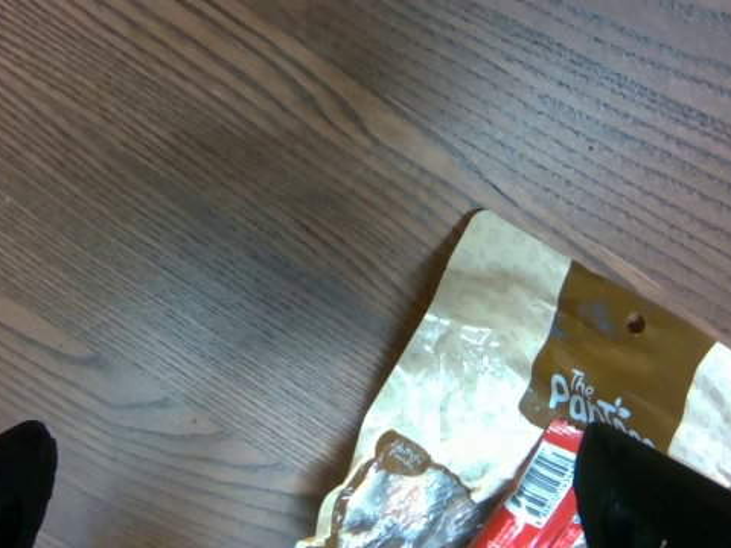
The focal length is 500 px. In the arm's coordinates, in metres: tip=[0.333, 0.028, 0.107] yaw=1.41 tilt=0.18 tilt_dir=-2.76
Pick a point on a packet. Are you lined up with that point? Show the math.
Packet: at (541, 344)
Where the gripper would land: (333, 275)
Offset right in the picture ≈ 0.080 m
Offset up in the picture ≈ -0.018 m
Picture right, in the arm's axes = (cos(yaw), sin(yaw)) = (cos(1.41), sin(1.41)) = (0.160, 0.987)
Picture up, in the arm's axes = (-sin(yaw), cos(yaw)) = (-0.987, 0.160)
Move = offset right × picture right + offset up × picture up = 0.080 × (0.160, 0.987) + (-0.018) × (-0.987, 0.160) = (0.031, 0.076) m
Goal = tip + move = (0.333, 0.028) + (0.031, 0.076) = (0.364, 0.104) m
Length of the move = √(0.031² + 0.076²) = 0.082 m
Lined up (within 0.02 m)? 0.082 ≥ 0.02, so no
